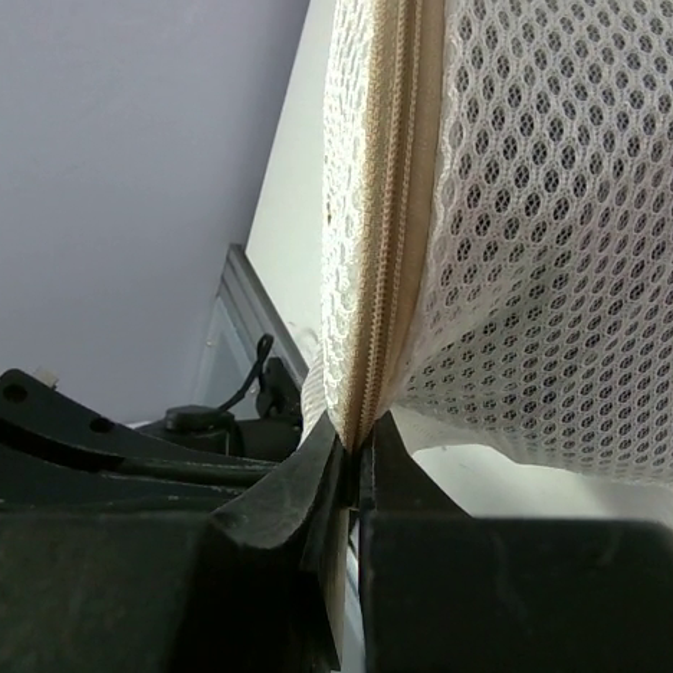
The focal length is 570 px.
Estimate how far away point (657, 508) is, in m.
0.244
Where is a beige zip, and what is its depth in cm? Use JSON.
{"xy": [406, 58], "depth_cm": 9.6}
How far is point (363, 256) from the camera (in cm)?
10.6
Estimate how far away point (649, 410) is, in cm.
14.1
